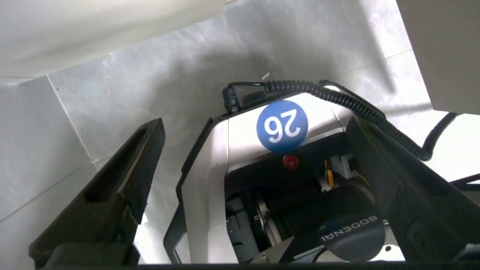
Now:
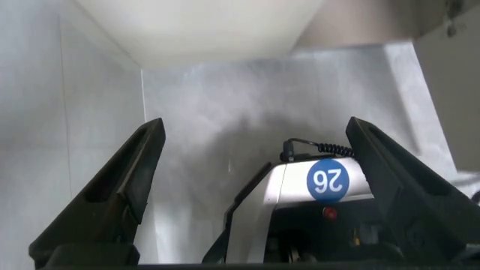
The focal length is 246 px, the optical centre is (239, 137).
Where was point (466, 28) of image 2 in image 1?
out of view
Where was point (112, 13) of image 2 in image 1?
out of view
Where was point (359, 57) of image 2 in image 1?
out of view
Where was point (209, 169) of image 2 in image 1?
[167, 164]
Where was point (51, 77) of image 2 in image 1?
out of view
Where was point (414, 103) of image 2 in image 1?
[386, 32]
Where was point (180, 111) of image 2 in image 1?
[110, 108]
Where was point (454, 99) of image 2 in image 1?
[432, 30]
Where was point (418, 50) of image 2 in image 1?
out of view
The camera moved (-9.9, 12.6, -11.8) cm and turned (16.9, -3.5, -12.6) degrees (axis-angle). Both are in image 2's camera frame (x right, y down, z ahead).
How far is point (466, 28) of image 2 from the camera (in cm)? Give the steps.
Match in image 1: out of view, so can't triangulate
Depth by eye: about 57.4 cm
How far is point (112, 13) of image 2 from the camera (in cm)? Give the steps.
Match in image 1: out of view, so can't triangulate
Depth by eye: about 36.2 cm
